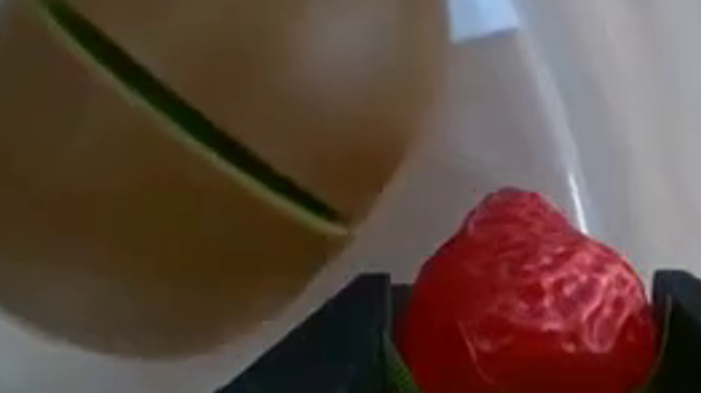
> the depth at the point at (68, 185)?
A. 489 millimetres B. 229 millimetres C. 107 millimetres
C.
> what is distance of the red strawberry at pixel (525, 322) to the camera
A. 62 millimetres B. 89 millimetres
B.
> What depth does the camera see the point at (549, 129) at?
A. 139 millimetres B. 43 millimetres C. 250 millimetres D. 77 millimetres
A.
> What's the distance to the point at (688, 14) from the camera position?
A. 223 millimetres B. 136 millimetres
B.
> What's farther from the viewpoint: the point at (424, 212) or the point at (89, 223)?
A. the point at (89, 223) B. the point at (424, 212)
B.
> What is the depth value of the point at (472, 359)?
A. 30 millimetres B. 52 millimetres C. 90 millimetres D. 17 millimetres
C.
